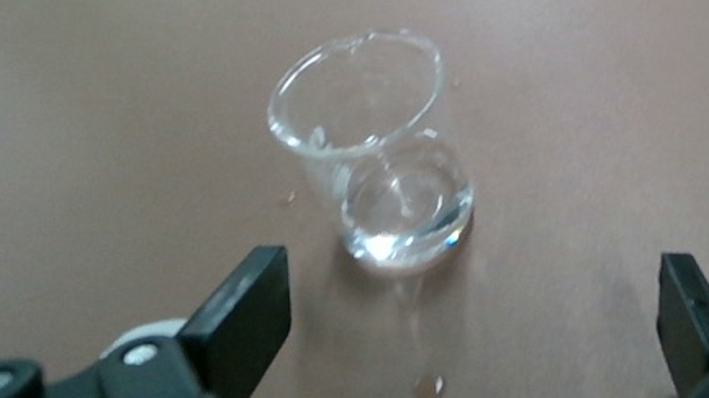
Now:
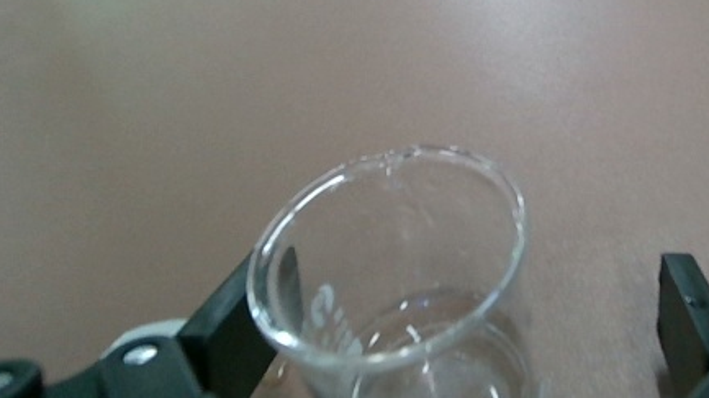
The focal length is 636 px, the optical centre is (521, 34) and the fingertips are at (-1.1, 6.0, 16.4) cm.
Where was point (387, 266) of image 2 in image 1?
[361, 124]
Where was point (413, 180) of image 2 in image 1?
[373, 56]
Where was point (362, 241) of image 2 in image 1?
[339, 107]
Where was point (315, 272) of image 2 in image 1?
[309, 125]
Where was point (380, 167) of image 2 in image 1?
[346, 48]
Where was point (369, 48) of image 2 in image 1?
out of view
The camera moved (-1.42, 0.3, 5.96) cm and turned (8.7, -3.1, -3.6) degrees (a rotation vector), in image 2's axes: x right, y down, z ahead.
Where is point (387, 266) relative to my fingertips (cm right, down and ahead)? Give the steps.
Same point in image 1: (361, 124)
Lens distortion: small
With the camera's turn undone = (361, 124) rotated by (-8.7, 3.1, 3.6) degrees = (384, 214)
Shift in y = 214 - 266 = -52 px
Pixels from centre = 214 - 34 = 180 px
Depth = (focal length · move down - pixels from centre · move ahead) / shift = (636 · 0.3 - 180 · 5.96) / (-52) = (190.8 - 1072.8) / (-52) = -882 / (-52) = 17.0 cm
Right of the camera = (x - centre x) · depth / focal length = (387 - 521) · 17.0 / 636 = -3.6 cm
Down from the camera = (y - centre y) · depth / focal length = (266 - 34) · 17.0 / 636 = 6.2 cm
From the fingertips = (right, down, depth) - fingertips = (-3.6, 6.2, 17.0) - (-1.1, 6.0, 16.4) = (-2.5, 0.2, 0.6) cm
Between the fingers? maybe
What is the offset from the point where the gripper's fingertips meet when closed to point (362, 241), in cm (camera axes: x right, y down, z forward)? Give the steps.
Same point in image 1: (339, 107)
Lens distortion: small
With the camera's turn undone = (339, 107) rotated by (-8.7, 3.1, 3.6) degrees = (364, 195)
Shift in y = 195 - 241 = -46 px
Pixels from centre = 195 - 34 = 161 px
Depth = (focal length · move down - pixels from centre · move ahead) / shift = (636 · 0.3 - 161 · 5.96) / (-46) = (190.8 - 959.56) / (-46) = -768.76 / (-46) = 16.7 cm
Right of the camera = (x - centre x) · depth / focal length = (362 - 521) · 16.7 / 636 = -4.2 cm
Down from the camera = (y - centre y) · depth / focal length = (241 - 34) · 16.7 / 636 = 5.4 cm
From the fingertips = (right, down, depth) - fingertips = (-4.2, 5.4, 16.7) - (-1.1, 6.0, 16.4) = (-3.1, -0.6, 0.3) cm
Between the fingers? maybe
